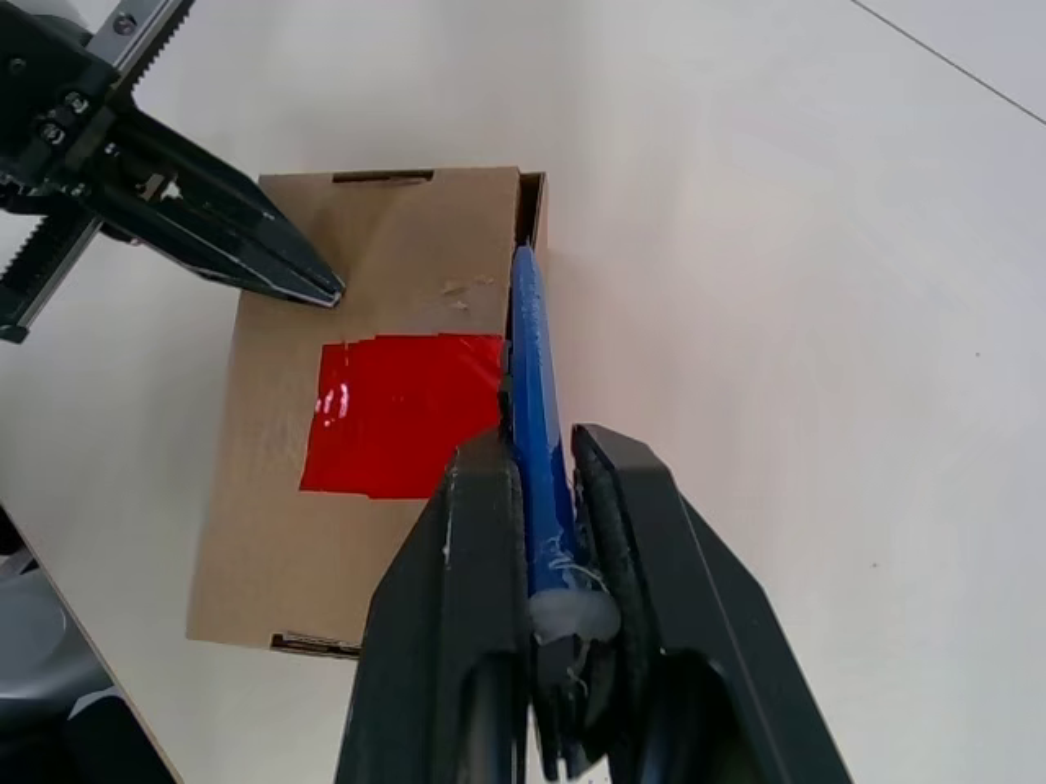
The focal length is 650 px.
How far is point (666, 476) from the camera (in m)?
0.076
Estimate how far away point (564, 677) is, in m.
0.063
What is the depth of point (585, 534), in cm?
7.4
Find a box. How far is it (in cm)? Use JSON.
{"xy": [419, 244], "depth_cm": 17.2}
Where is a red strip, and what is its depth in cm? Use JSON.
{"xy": [401, 399], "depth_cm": 16.1}
